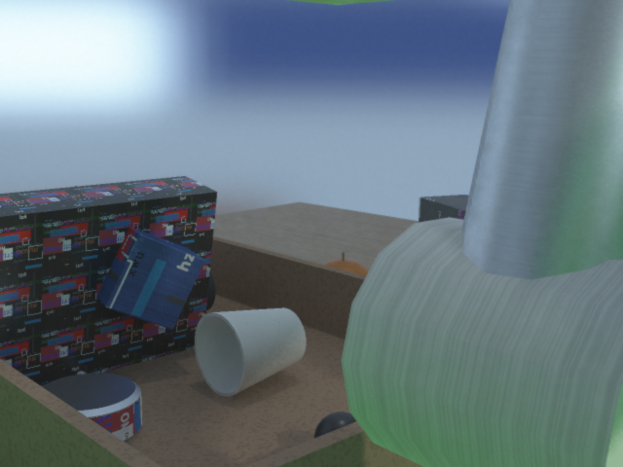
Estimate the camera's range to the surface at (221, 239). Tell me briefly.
Estimated at 103.5 cm.
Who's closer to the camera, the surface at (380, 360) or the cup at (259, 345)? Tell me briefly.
The surface at (380, 360) is the nearer one.
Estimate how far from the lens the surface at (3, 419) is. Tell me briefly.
58.0 cm from the camera.
